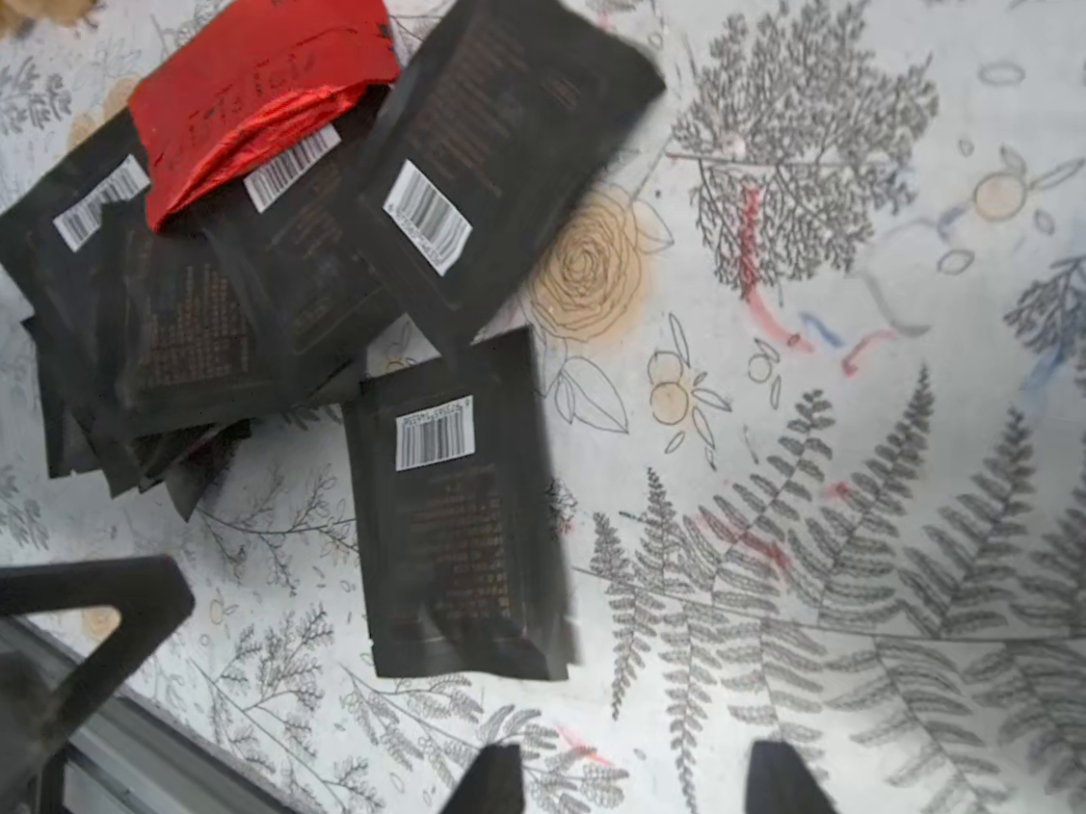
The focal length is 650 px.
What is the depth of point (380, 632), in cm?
20.8
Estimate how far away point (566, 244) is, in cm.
17.8
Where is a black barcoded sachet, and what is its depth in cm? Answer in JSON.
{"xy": [446, 431], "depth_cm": 19.4}
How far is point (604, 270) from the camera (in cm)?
17.2
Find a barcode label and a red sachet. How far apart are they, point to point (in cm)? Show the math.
Barcode label: at (434, 226), depth ≈ 18.5 cm
Red sachet: at (286, 58), depth ≈ 20.0 cm
Difference across the image ≈ 7.3 cm
Depth difference = 20.0 - 18.5 = 1.5 cm
Straight-line distance = √(difference across the image² + depth difference²) = √(7.3² + 1.5²) = 7.5 cm
